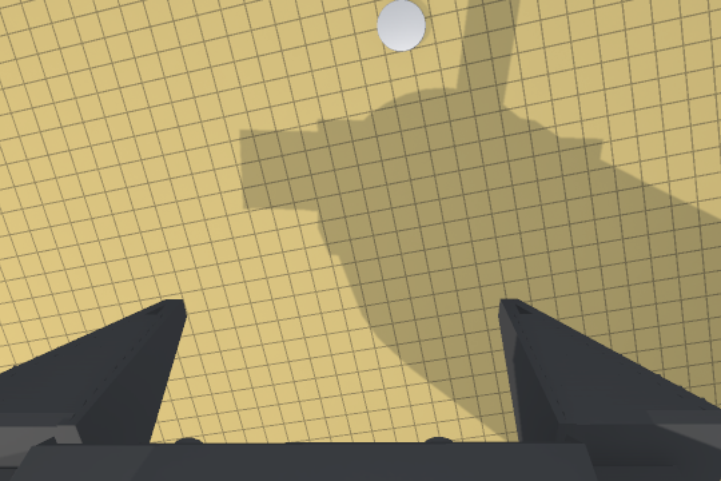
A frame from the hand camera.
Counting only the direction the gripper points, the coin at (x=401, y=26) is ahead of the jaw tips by 14.6 centimetres.
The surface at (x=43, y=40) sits 21.5 centimetres from the gripper's fingertips.
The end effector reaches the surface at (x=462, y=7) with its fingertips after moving 4.1 centimetres right, 3.8 centimetres up and 14.8 centimetres forward.
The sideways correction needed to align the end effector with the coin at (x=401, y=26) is 1.6 centimetres right.
